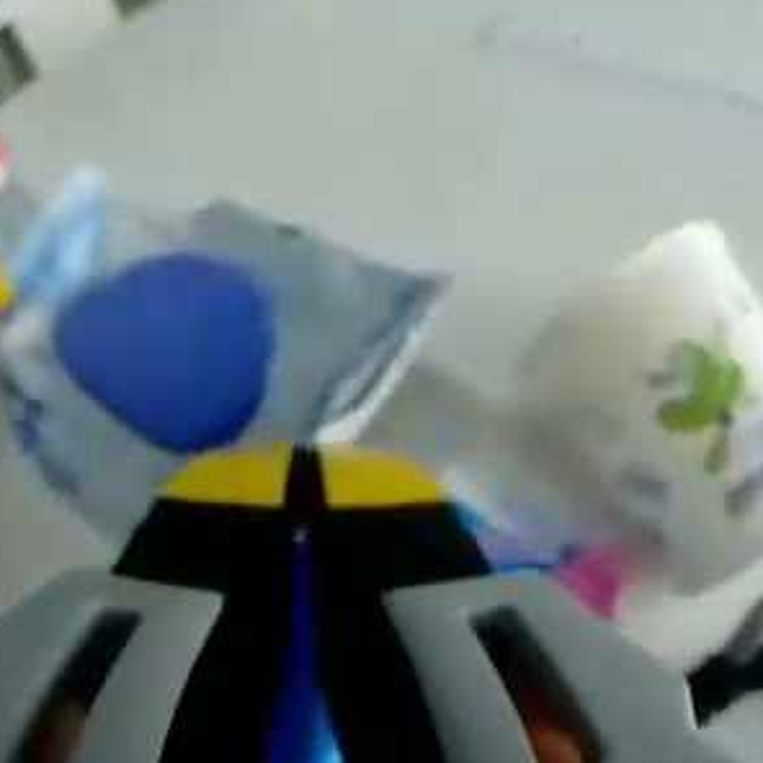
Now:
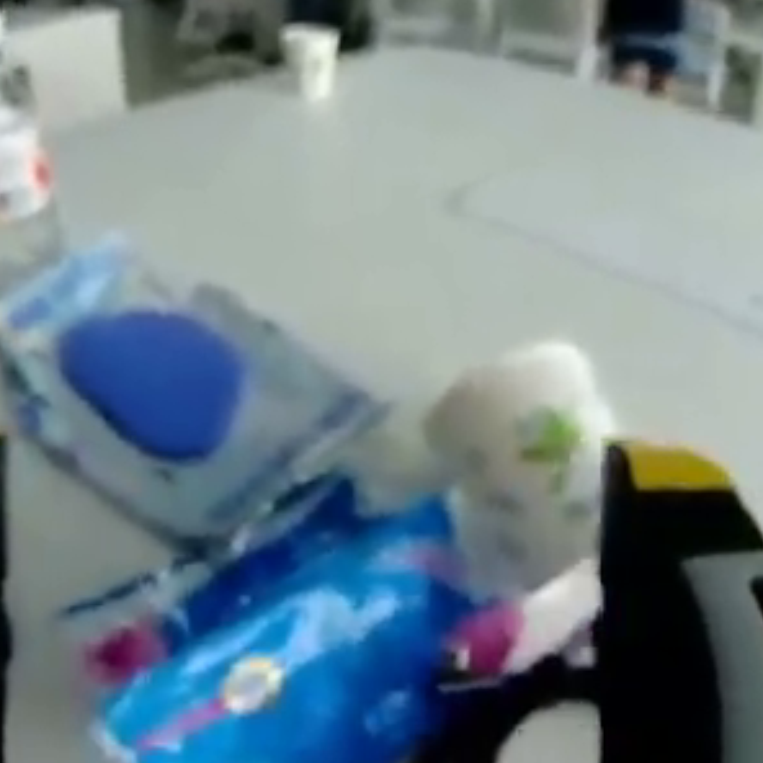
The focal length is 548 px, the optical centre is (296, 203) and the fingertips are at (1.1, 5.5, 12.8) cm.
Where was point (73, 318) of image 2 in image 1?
[64, 293]
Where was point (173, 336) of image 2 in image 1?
[182, 282]
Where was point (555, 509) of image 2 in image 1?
[718, 493]
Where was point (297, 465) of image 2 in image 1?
[341, 399]
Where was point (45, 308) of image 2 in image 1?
[30, 290]
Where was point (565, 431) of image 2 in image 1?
[720, 377]
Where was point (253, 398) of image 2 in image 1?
[286, 333]
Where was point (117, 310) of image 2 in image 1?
[113, 269]
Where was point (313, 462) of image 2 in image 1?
[360, 389]
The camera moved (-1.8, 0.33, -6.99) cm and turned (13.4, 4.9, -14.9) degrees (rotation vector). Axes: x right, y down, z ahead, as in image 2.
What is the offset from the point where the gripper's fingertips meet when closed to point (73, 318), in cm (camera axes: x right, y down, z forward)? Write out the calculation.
Match in image 1: (64, 293)
Lens distortion: large, but it has little effect on this depth
Without the rotation = (64, 293) rotated by (-13.4, -4.9, 14.9) degrees = (-43, 360)
Disparity in x = -43 - 73 = -116 px
Pixels from centre = -43 - 296 = -339 px
Depth = (focal length · move right - pixels from centre · move ahead) / disparity = (548 · (-1.8) - (-339) · (-6.99)) / (-116) = (-986.4 - 2369.61) / (-116) = -3356.01 / (-116) = 28.9 cm
Right of the camera ≈ -12.8 cm
Down from the camera ≈ 6.6 cm
Offset = (right, down, depth) - fingertips = (-12.8, 6.6, 28.9) - (1.1, 5.5, 12.8) = (-13.9, 1.1, 16.1) cm
Between the fingers? no
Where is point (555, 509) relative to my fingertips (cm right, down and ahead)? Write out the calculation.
Match in image 1: (718, 493)
Lens distortion: too large to triangulate
Depth by eye ≈ 13.7 cm
Right of the camera ≈ 8.0 cm
Down from the camera ≈ 9.5 cm
Offset = (right, down, depth) - fingertips = (8.0, 9.5, 13.7) - (1.1, 5.5, 12.8) = (6.9, 4.0, 0.9) cm
Between the fingers? no
